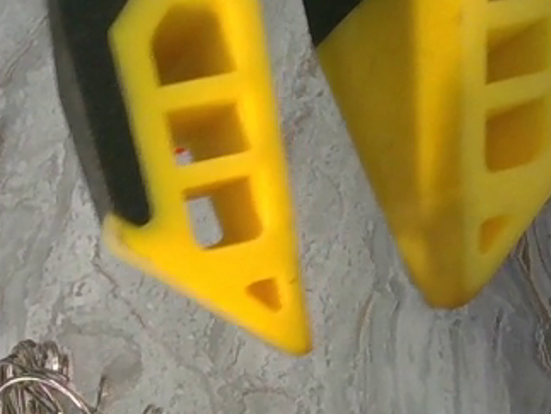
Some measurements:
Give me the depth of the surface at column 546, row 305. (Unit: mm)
about 295 millimetres
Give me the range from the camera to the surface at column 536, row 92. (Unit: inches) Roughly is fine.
about 4 inches
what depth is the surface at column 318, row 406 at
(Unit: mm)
about 260 millimetres
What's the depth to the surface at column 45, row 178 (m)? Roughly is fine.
about 0.30 metres
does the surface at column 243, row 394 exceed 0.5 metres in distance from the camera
no
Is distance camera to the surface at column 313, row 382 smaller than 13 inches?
yes
